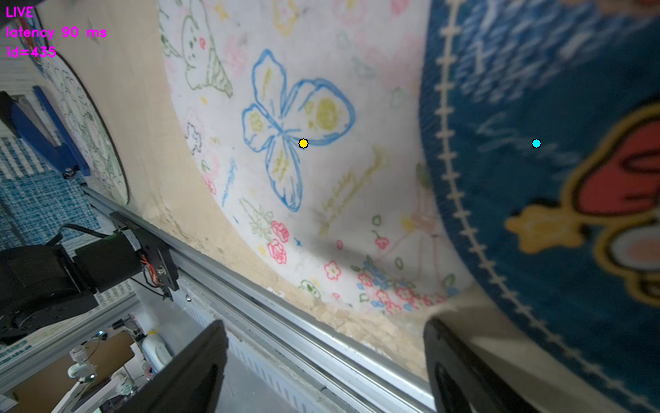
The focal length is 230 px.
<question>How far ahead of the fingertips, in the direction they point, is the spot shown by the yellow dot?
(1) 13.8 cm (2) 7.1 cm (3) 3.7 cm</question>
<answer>3</answer>
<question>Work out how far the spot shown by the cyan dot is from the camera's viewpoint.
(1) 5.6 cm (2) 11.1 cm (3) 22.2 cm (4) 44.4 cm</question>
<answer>1</answer>
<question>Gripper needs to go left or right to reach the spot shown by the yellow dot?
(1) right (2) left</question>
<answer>2</answer>
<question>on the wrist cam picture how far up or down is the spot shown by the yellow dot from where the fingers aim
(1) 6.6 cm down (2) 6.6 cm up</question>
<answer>2</answer>
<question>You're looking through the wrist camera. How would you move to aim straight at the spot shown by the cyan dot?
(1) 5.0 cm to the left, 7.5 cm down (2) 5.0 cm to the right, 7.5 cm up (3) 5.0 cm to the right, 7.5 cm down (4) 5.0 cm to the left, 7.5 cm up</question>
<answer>2</answer>
